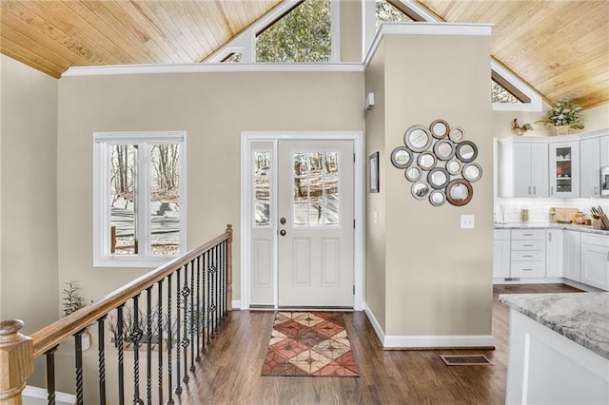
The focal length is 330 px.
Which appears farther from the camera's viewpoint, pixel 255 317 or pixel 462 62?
pixel 255 317

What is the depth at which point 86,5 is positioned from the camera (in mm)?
3020

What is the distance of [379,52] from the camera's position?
121 inches

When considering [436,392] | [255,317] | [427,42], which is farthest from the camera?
[255,317]

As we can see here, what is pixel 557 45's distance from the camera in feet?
13.5

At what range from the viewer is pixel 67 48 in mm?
3506

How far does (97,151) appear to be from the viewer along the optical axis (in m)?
3.94

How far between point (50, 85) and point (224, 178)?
230cm

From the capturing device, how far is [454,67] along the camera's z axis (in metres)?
2.82

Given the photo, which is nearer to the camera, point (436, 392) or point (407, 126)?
point (436, 392)

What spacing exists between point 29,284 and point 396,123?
4.24 m

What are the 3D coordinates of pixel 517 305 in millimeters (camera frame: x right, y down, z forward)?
(851, 413, 1305)

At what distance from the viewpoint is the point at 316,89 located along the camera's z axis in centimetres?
383

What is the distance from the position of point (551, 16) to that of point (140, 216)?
5422 millimetres

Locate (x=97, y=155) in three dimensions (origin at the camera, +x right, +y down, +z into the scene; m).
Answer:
(-2.50, -0.57, 3.94)

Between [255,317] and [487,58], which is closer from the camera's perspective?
[487,58]

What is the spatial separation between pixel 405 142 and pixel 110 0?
10.00 ft

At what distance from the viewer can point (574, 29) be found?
3.82 meters

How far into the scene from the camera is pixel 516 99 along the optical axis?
510 cm

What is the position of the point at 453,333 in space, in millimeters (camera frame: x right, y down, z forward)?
(1302, 1144, 2850)

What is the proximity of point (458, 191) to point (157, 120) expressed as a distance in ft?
11.1

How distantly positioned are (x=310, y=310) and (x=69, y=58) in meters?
3.97

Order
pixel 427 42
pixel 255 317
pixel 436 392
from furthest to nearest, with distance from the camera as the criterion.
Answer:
pixel 255 317
pixel 427 42
pixel 436 392
